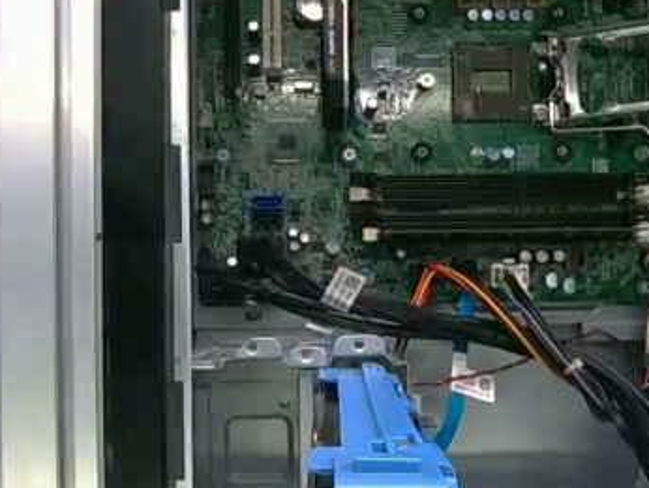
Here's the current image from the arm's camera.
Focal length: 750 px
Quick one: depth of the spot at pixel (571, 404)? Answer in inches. The distance from the camera to the spot at pixel (571, 404) is 16.1 inches.
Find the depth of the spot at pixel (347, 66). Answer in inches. From the viewpoint of this photo, the spot at pixel (347, 66) is 13.2 inches away.
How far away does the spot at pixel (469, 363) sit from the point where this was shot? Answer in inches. The spot at pixel (469, 363) sits 14.4 inches from the camera.
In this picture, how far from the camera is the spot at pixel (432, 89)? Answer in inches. Looking through the camera, the spot at pixel (432, 89) is about 15.9 inches away.
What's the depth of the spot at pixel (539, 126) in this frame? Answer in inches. The camera sees the spot at pixel (539, 126) at a depth of 15.9 inches.
